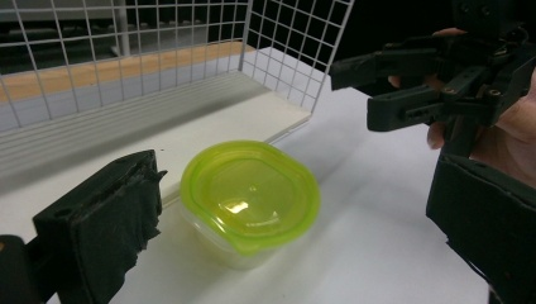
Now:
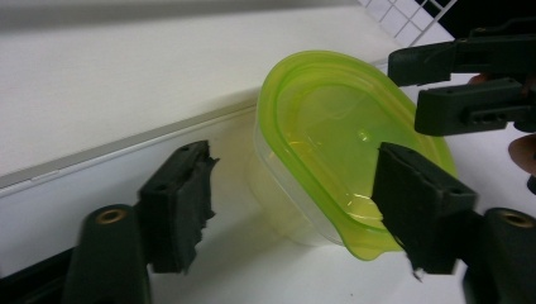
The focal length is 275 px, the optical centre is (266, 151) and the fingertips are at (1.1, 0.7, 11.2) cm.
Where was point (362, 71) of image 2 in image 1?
[253, 147]
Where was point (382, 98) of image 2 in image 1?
[269, 159]
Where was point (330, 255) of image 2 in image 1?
[265, 272]
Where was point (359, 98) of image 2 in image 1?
[251, 165]
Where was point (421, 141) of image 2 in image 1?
[298, 180]
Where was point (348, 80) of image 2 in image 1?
[244, 155]
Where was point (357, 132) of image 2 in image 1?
[249, 188]
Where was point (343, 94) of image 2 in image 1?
[240, 166]
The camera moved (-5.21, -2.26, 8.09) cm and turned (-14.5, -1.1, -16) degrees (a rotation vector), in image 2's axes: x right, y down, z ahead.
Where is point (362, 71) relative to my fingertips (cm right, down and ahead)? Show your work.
Match in image 1: (253, 147)
Lens distortion: small
Without the rotation = (253, 147) rotated by (14.5, 1.1, 16) degrees = (269, 74)
Disparity in x = 269 - 362 = -93 px
Pixels from centre = 269 - 266 = 3 px
Depth = (focal length × move right - pixels from centre × move ahead) / disparity = (275 × (-5.21) - 3 × 8.09) / (-93) = (-1432.75 - 24.27) / (-93) = -1457.02 / (-93) = 15.7 cm
Right of the camera = (x - centre x) × depth / focal length = (362 - 266) × 15.7 / 275 = 5.5 cm
Down from the camera = (y - centre y) × depth / focal length = (71 - 151) × 15.7 / 275 = -4.6 cm
From the fingertips = (right, down, depth) - fingertips = (5.5, -4.6, 15.7) - (1.1, 0.7, 11.2) = (4.4, -5.3, 4.5) cm
Between the fingers? no
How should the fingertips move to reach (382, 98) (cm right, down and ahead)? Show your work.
Match in image 1: (269, 159)
Lens distortion: small
Without the rotation = (269, 159) rotated by (14.5, 1.1, 16) degrees = (282, 91)
Disparity in x = 282 - 382 = -100 px
Pixels from centre = 282 - 266 = 16 px
Depth = (focal length × move right - pixels from centre × move ahead) / disparity = (275 × (-5.21) - 16 × 8.09) / (-100) = (-1432.75 - 129.44) / (-100) = -1562.19 / (-100) = 15.6 cm
Right of the camera = (x - centre x) × depth / focal length = (382 - 266) × 15.6 / 275 = 6.6 cm
Down from the camera = (y - centre y) × depth / focal length = (98 - 151) × 15.6 / 275 = -3.0 cm
From the fingertips = (right, down, depth) - fingertips = (6.6, -3.0, 15.6) - (1.1, 0.7, 11.2) = (5.5, -3.7, 4.4) cm
Between the fingers? no
